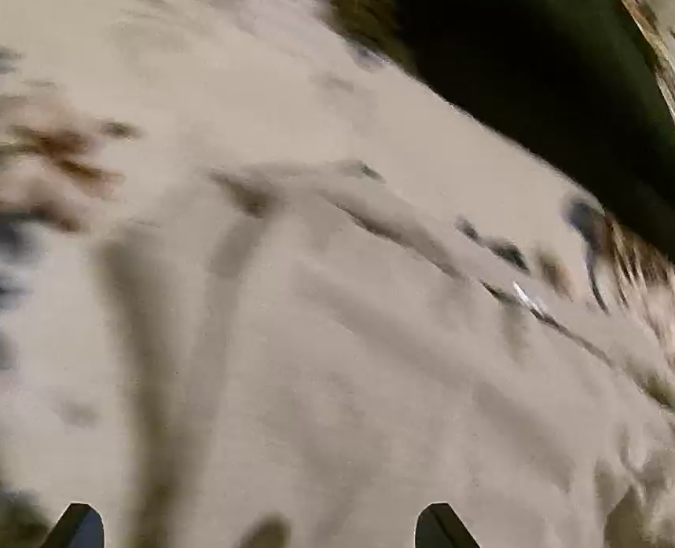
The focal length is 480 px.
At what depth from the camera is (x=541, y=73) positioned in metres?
0.270

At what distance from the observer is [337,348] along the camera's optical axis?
0.546 feet

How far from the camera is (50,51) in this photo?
0.176m

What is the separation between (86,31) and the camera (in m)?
0.189

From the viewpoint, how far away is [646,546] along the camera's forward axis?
197 millimetres

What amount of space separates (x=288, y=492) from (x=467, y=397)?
0.083m

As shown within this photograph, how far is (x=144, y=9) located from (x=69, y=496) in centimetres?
22.8

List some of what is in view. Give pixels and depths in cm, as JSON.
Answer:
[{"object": "dark black folded garment", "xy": [552, 73], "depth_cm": 26.7}, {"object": "pale grey-white garment", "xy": [372, 411], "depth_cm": 16.2}]

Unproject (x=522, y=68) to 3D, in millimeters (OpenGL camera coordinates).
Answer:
(120, 134, -271)

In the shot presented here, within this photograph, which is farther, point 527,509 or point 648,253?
point 648,253

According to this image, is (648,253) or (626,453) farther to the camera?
(648,253)

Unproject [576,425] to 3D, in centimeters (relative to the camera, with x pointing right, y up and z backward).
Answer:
(12.0, -6.6, -20.7)

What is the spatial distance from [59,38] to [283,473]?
21.3 cm

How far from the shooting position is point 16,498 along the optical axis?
10.7 centimetres

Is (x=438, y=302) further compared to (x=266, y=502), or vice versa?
(x=438, y=302)

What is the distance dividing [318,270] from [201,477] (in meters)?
0.084

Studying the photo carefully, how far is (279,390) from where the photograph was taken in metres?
0.150

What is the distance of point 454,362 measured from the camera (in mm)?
187
